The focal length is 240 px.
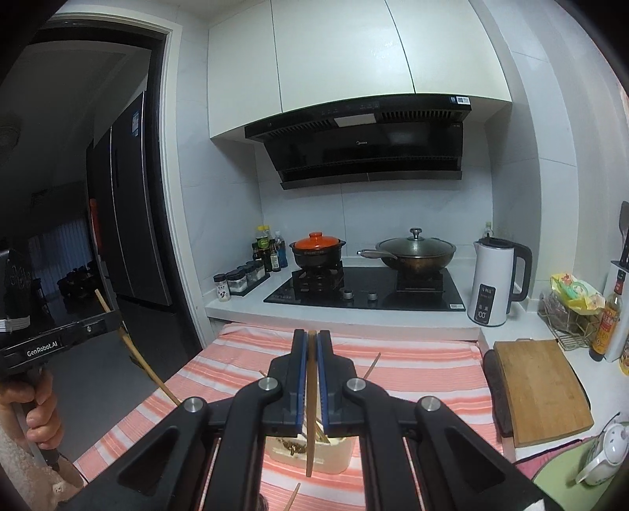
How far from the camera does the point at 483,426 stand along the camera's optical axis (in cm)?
31.8

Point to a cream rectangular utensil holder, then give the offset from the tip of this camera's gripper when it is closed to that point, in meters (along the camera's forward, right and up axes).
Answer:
[338,456], offset (0.166, 0.043, -0.252)

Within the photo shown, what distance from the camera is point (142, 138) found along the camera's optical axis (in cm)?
74.0

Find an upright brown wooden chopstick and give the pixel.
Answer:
(309, 440)

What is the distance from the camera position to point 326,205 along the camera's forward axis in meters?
1.227

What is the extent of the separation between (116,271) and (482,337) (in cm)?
184.2

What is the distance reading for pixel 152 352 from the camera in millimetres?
1267

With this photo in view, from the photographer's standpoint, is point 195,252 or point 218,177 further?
point 218,177

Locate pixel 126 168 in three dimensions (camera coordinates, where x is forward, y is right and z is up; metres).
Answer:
(0.843, -0.896, 0.504)

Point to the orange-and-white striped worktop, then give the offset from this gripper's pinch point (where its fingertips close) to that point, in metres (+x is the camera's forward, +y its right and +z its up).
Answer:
(413,374), offset (0.407, 0.260, -0.223)

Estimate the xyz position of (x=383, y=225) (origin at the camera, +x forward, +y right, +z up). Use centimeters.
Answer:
(115.7, 36.6, 23.0)

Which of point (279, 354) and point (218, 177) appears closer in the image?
point (279, 354)

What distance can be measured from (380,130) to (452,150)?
31.5 cm

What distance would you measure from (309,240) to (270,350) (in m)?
0.496

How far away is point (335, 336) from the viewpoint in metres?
0.729

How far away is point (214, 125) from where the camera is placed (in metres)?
0.887

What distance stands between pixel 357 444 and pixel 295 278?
74.2cm

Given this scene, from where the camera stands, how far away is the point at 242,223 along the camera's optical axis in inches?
46.94

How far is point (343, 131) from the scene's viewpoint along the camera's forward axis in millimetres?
880

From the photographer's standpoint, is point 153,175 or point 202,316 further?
point 202,316
